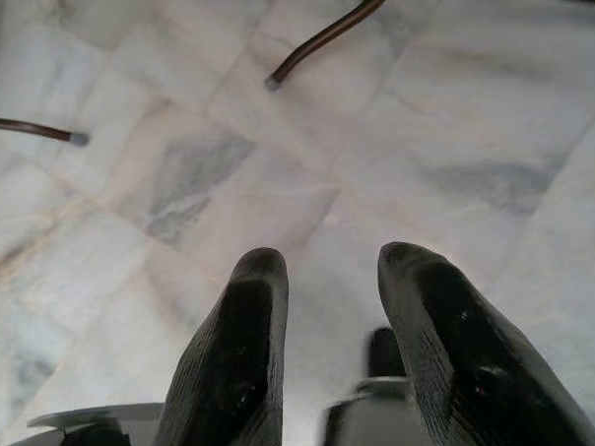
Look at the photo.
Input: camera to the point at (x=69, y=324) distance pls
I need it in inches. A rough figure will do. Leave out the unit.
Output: 30
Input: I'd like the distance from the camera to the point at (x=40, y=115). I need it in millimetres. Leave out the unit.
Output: 871
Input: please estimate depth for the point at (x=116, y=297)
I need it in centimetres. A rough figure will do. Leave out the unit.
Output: 74
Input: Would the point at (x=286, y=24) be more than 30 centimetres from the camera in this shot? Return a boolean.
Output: true
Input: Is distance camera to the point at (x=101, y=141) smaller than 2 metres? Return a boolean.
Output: true
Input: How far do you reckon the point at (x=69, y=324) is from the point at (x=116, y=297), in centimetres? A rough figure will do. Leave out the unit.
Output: 11
